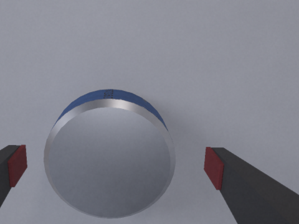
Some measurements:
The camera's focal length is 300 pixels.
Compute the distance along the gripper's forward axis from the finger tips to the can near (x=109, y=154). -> About 3.9 centimeters.
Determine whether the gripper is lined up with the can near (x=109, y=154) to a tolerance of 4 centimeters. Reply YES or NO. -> YES.
